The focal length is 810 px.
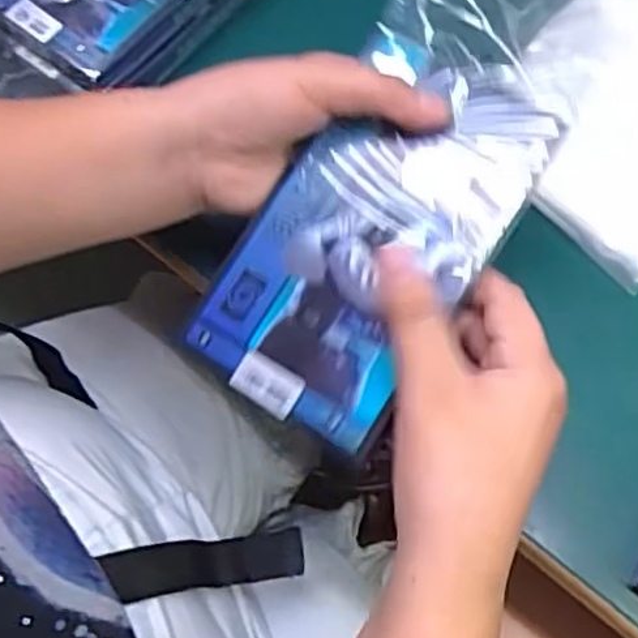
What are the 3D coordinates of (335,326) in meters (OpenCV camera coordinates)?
(0.007, 0.003, 0.326)

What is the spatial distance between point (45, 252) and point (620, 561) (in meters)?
0.295

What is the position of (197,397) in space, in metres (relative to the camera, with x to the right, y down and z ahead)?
(-0.079, 0.051, 0.546)

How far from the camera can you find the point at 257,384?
33.1 centimetres

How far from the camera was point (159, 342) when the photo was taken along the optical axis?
556 millimetres

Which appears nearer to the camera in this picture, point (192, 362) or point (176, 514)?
point (176, 514)

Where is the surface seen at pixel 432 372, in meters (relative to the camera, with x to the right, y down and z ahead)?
(0.042, 0.019, 0.295)

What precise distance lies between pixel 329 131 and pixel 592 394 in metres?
0.182

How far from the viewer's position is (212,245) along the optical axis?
16.43 inches

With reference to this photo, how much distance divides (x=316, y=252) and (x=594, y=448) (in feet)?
0.548

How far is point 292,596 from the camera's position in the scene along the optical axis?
1.561ft

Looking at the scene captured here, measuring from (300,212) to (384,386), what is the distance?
8.2cm

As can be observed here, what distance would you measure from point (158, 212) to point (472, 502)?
18.0 cm

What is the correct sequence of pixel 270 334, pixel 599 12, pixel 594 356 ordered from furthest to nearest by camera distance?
1. pixel 599 12
2. pixel 594 356
3. pixel 270 334

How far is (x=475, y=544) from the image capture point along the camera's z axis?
0.932ft

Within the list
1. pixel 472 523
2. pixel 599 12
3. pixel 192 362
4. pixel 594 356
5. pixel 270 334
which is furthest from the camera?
pixel 192 362

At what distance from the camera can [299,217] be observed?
341 millimetres

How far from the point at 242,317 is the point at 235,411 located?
0.716ft

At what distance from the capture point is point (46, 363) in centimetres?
47.4

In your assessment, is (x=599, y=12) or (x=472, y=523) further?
(x=599, y=12)

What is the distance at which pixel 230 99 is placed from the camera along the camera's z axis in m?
0.328

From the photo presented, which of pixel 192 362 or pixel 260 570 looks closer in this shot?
pixel 260 570

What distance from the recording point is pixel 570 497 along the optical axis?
1.243ft
